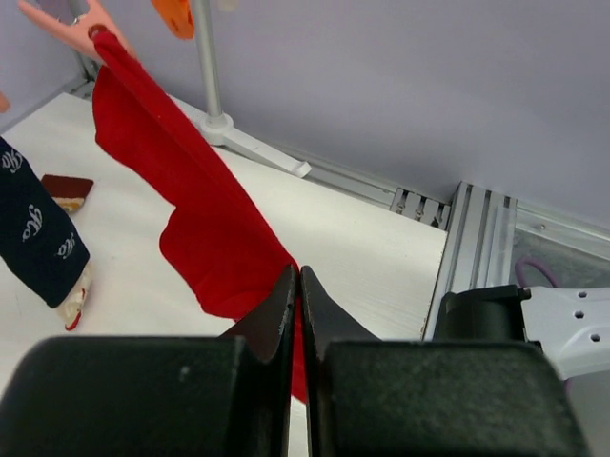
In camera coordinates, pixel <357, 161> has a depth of 65 centimeters.
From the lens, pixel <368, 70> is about 53 centimeters away.
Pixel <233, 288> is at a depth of 17 centimeters.
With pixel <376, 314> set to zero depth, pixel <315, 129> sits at 18 centimeters.
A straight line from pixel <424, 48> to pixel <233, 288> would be 44 centimeters long.
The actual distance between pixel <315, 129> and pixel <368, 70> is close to 14 centimeters.
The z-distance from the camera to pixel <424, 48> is 48 centimeters.
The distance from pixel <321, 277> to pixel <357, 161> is 26 centimeters.
